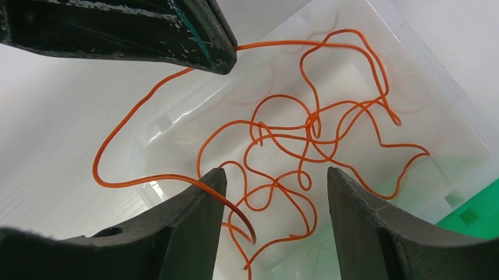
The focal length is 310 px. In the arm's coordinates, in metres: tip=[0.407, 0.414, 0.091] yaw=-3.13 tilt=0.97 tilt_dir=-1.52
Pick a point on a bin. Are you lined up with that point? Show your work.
Bin: pixel (434, 118)
Going straight down, the gripper lands at: (281, 169)
Gap right in the picture ≈ 0.107 m
Gap up in the picture ≈ 0.036 m
Picture right, in the arm's axes = (cos(yaw), sin(yaw)) = (cos(-3.13), sin(-3.13)) = (-1.000, -0.012)
Picture up, in the arm's axes = (-sin(yaw), cos(yaw)) = (0.012, -1.000)
Move = gap right * picture right + gap up * picture up = 0.107 * (-1.000, -0.012) + 0.036 * (0.012, -1.000) = (-0.107, -0.037) m
Target = tip + move = (0.407, 0.414) + (-0.107, -0.037) = (0.300, 0.377) m
Distance to move = sqrt((-0.107)^2 + (-0.037)^2) = 0.113 m
Lined up (within 0.02 m)? 0.113 >= 0.02, so no
